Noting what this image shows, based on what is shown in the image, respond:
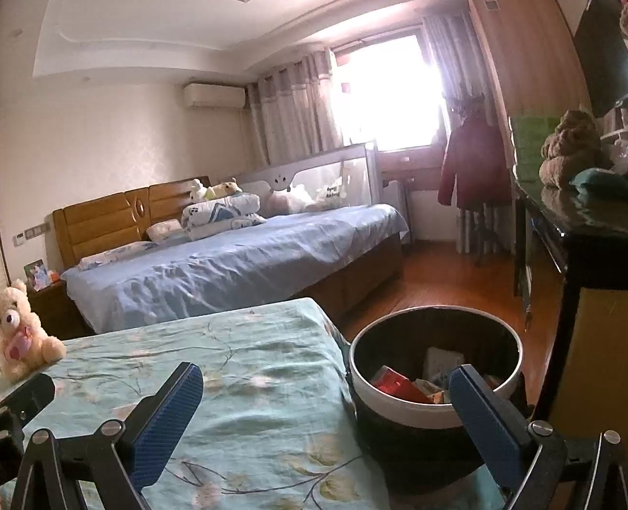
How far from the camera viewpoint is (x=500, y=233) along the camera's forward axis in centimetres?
208.7

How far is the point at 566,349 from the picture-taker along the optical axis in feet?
0.758

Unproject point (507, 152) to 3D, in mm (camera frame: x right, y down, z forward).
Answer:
(1280, -720, 1595)

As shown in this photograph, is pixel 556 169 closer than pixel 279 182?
Yes

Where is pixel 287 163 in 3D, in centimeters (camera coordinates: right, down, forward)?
(-22.9, -78.9, 246.1)

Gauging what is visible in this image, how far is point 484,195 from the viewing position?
6.150 feet

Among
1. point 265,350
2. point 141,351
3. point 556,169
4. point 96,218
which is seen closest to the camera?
point 265,350

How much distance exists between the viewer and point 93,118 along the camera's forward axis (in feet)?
6.675

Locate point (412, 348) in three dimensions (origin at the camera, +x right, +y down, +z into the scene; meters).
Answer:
(0.139, 0.130, 0.385)

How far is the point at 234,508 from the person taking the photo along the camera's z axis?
161 millimetres

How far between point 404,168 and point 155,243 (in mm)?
2312

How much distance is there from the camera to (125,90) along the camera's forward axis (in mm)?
2255

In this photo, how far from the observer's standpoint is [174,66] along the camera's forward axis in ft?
7.571

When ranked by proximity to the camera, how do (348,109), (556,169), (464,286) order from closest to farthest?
(556,169), (464,286), (348,109)

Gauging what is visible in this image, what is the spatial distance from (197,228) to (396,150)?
1.882m

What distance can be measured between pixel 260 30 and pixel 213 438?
3.323 m

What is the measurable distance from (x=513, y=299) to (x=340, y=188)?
1438 mm

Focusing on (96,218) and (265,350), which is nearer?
(265,350)

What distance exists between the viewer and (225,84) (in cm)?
314.7

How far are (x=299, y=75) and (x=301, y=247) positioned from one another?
2635mm

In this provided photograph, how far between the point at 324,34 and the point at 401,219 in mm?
2077

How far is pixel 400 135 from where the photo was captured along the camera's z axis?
2.589m

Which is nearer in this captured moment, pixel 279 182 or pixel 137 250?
pixel 137 250
